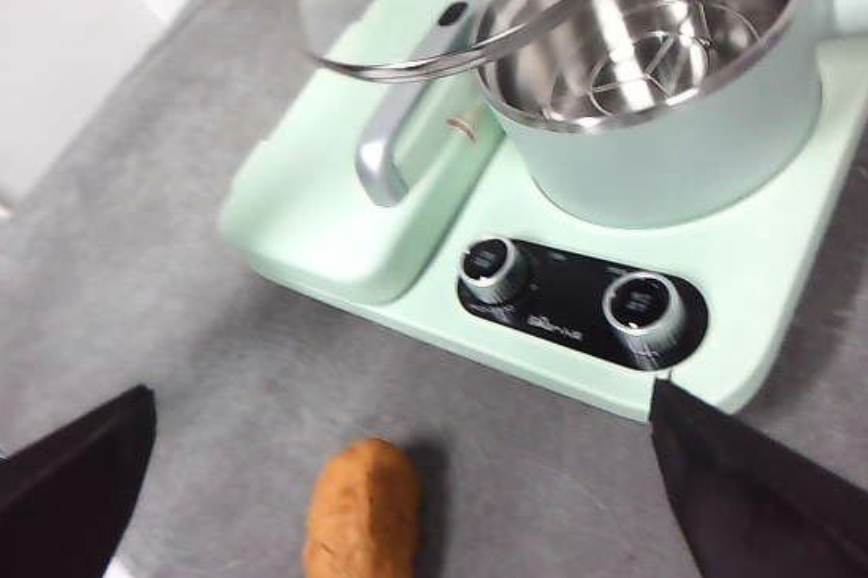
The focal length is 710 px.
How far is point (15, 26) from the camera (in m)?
1.420
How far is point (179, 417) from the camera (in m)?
0.526
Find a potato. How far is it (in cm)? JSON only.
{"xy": [360, 547], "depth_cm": 35.0}
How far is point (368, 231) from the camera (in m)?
0.409
